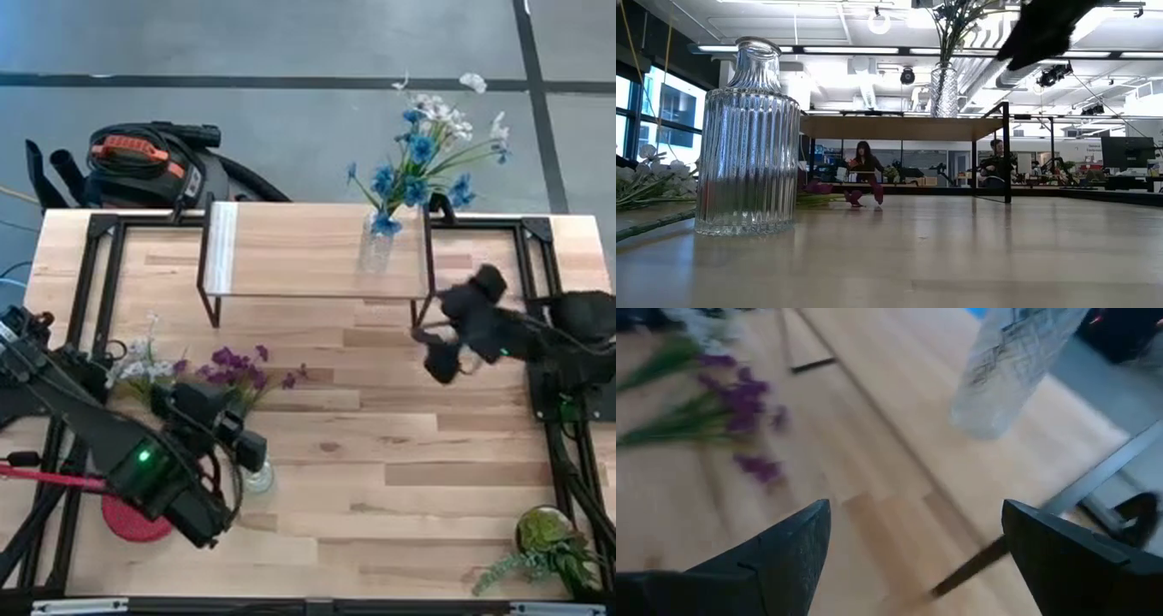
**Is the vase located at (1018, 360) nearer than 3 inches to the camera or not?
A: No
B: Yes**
A

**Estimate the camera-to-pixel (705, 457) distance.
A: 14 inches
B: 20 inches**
A

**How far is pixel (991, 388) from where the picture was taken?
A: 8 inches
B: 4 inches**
A

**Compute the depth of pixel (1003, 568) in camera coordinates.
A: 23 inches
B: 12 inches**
B

